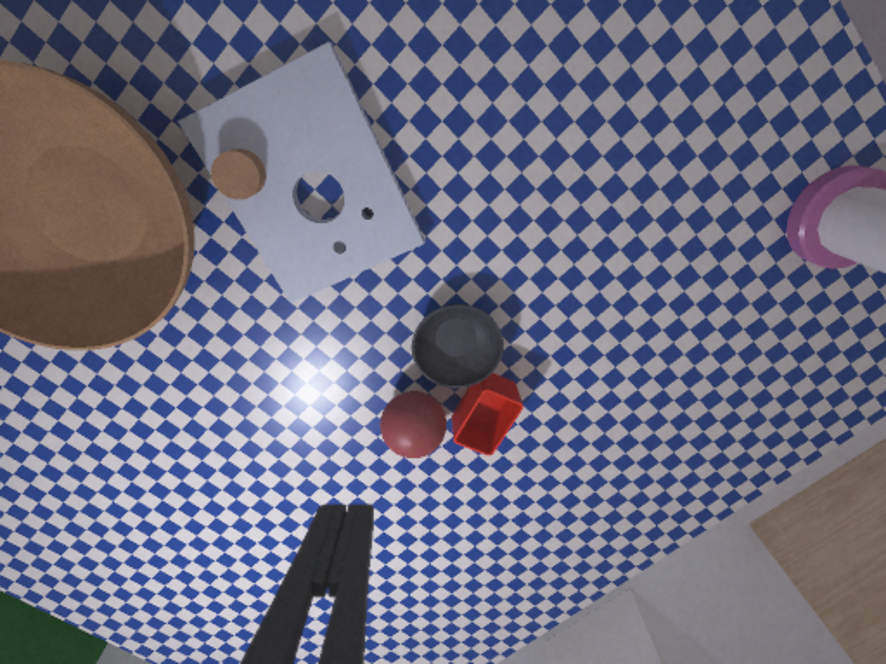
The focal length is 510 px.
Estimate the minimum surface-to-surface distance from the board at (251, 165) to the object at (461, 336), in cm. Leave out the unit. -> 5.9
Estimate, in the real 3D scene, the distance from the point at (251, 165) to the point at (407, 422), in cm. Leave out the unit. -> 25.9
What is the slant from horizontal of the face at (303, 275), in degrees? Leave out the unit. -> 0
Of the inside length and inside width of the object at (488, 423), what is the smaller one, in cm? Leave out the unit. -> 4.1
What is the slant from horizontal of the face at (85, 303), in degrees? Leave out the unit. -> 36
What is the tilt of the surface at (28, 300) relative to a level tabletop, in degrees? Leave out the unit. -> 47
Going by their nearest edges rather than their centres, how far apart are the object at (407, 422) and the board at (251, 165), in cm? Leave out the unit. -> 12.7
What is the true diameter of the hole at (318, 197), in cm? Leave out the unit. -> 4.4
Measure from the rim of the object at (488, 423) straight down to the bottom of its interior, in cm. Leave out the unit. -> 3.9
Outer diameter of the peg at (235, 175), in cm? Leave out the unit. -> 3.8
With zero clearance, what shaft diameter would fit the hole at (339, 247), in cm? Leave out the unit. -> 1.2
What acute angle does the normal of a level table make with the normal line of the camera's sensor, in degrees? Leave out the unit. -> 25
